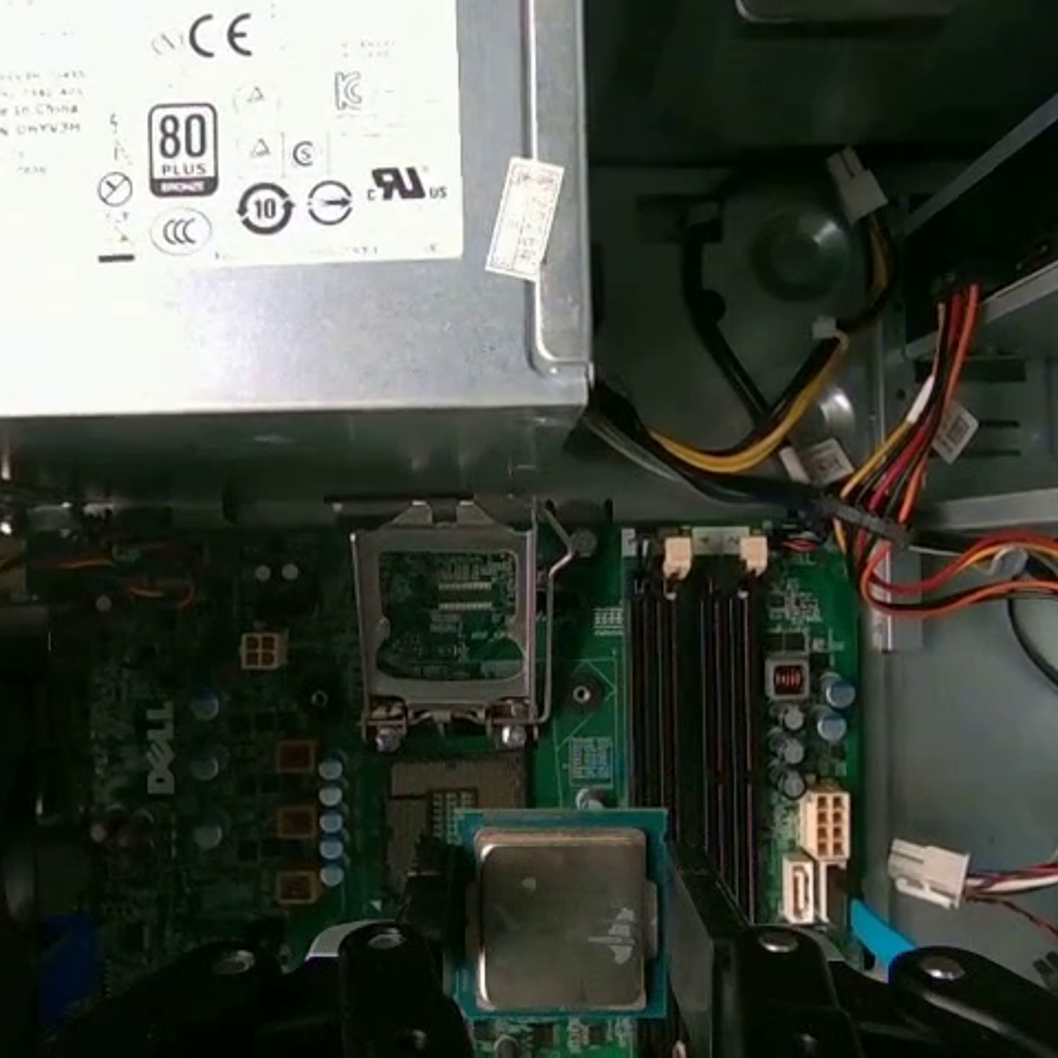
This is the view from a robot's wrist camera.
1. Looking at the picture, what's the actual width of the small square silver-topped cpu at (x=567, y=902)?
3.1 centimeters, roughly.
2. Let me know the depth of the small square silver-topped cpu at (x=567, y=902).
Close to 15.4 centimeters.
